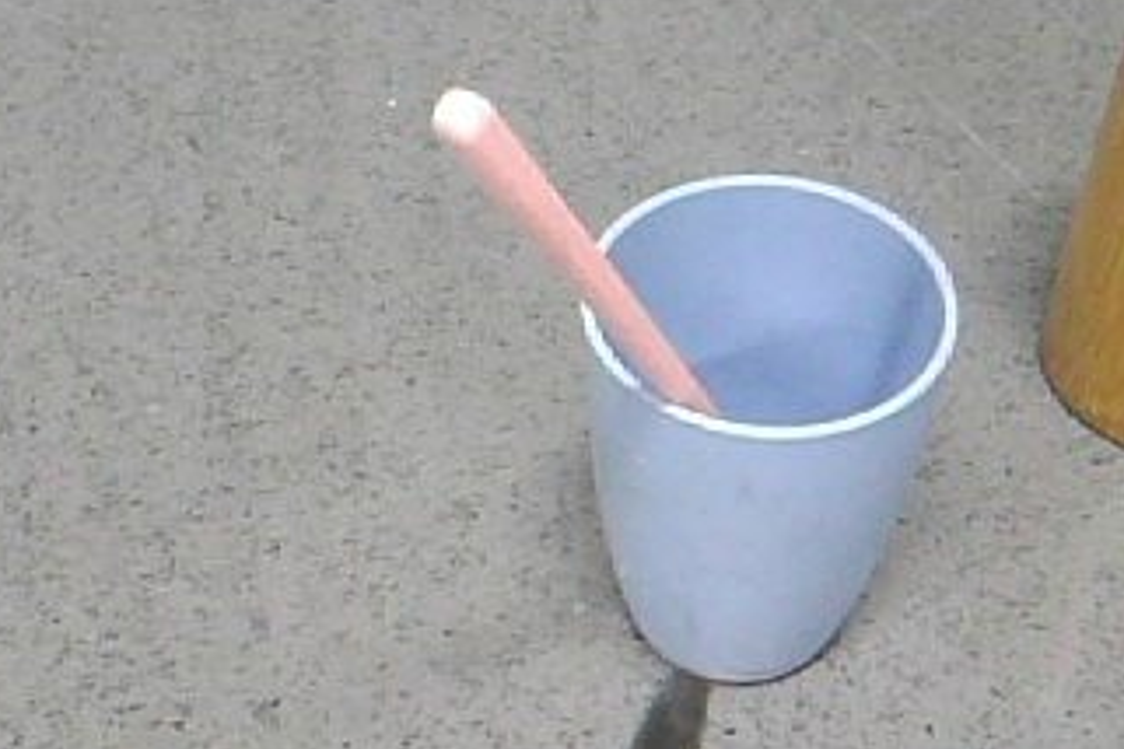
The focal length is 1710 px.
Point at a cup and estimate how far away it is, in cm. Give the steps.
Location: (765, 477)
Endpoints: (594, 382), (914, 474)
Size in the image = √((914 − 594)² + (474 − 382)²) = 333 px
Actual size ≈ 7.0 cm
Distance = focal length × actual size ÷ size in the image = 1710 × 7.0 ÷ 333 = 35.9 cm
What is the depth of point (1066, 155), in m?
0.555
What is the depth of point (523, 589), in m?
0.438
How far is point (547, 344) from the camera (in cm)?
49.7
